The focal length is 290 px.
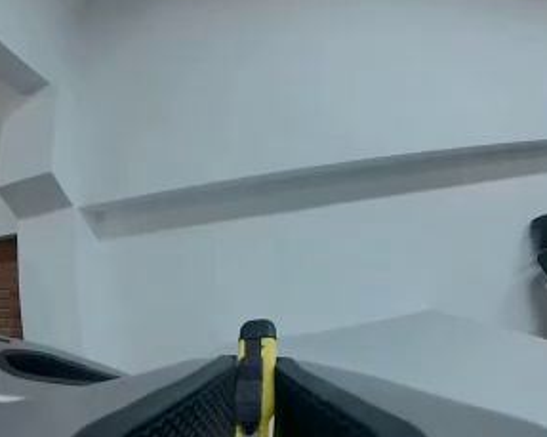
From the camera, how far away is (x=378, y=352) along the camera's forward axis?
864 mm

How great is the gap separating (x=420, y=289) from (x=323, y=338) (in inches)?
20.72

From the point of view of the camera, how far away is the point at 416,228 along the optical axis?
1.299 metres

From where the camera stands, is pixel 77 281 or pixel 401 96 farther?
pixel 401 96

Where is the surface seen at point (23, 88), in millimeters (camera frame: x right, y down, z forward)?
(-1274, -664, 1106)

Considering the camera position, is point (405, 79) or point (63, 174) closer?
point (63, 174)

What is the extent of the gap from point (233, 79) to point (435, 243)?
1.251 meters

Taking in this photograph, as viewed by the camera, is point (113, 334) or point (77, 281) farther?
point (113, 334)

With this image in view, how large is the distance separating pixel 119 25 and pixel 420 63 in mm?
1700

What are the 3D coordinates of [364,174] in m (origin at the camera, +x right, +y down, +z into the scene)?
(0.443, -0.212, 1.348)

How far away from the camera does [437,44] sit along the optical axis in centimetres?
129.5

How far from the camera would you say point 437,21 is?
1.320 m

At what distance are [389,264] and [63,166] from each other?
5.191 feet

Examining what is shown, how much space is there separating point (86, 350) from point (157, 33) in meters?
1.654

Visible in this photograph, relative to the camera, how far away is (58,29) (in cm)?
117.4

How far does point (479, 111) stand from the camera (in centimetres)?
123.0

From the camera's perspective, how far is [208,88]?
1.284 m

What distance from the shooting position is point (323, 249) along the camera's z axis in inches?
51.28

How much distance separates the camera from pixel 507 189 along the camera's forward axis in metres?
1.308

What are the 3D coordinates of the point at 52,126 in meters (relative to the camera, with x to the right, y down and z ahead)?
(-1.022, -0.424, 1.094)

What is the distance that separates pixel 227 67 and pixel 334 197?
818 mm
